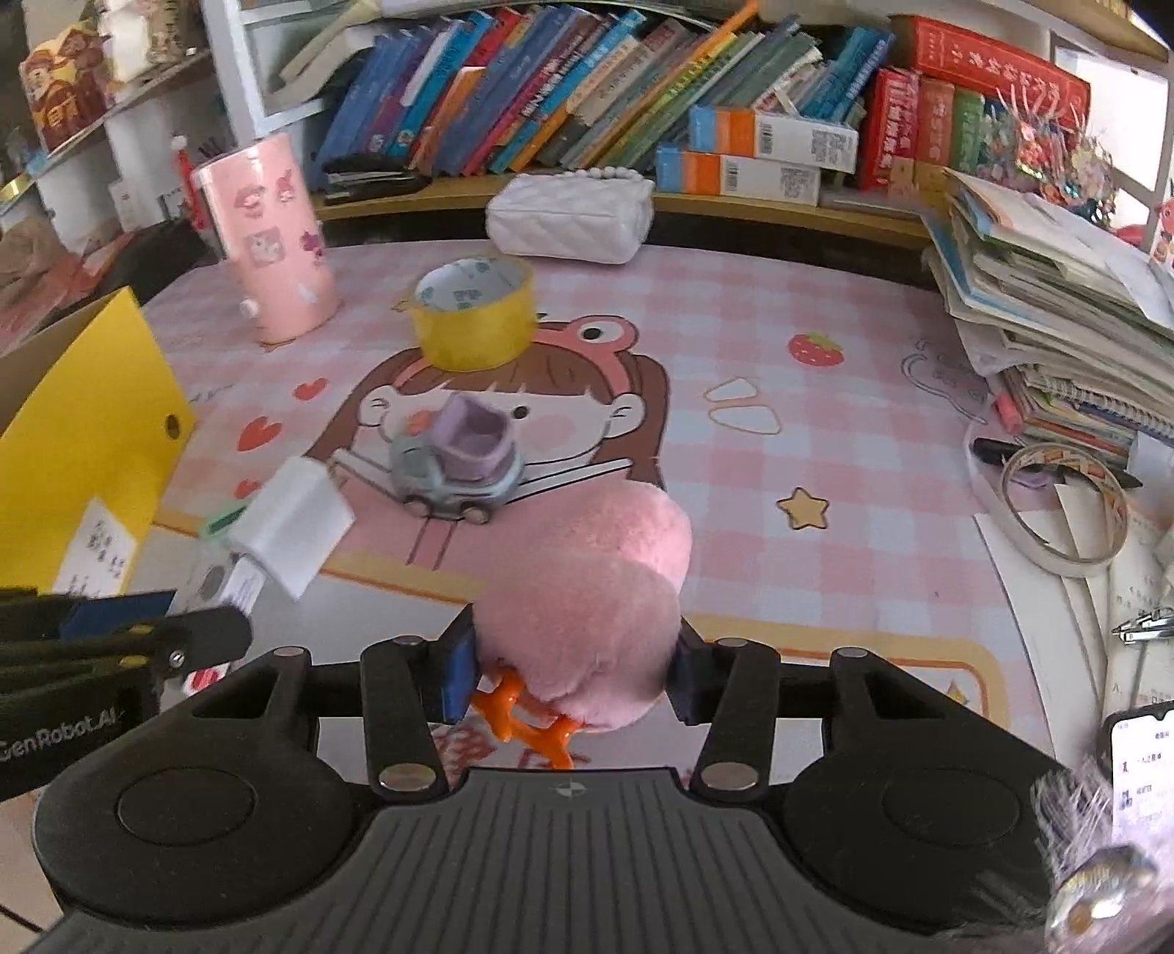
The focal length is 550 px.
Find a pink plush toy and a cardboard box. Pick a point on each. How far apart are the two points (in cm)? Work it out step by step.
Pink plush toy: at (577, 624), depth: about 10.7 cm
Cardboard box: at (748, 133), depth: about 37.0 cm
Difference in the image plane: about 35.5 cm
Depth difference = 37.0 - 10.7 = 26.3 cm
Distance = sqrt(difference in the image plane^2 + depth difference^2) = sqrt(35.5^2 + 26.3^2) = 44.2 cm
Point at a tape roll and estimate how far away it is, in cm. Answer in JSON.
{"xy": [1029, 544], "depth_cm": 19.6}
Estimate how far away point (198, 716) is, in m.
0.063
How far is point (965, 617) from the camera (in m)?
0.186
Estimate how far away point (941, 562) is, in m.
0.206
